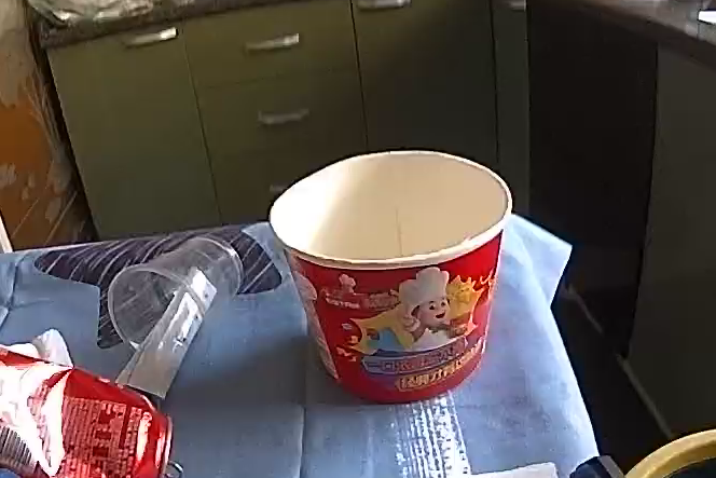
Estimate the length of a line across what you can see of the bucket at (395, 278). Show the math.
Real size ≈ 15.7 cm
Opposite edges: (369, 153), (458, 386)
Apparent size = sqrt((458 - 369)^2 + (386 - 153)^2) = 249 px
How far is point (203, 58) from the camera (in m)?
1.774
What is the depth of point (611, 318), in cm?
131.4
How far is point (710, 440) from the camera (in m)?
0.356
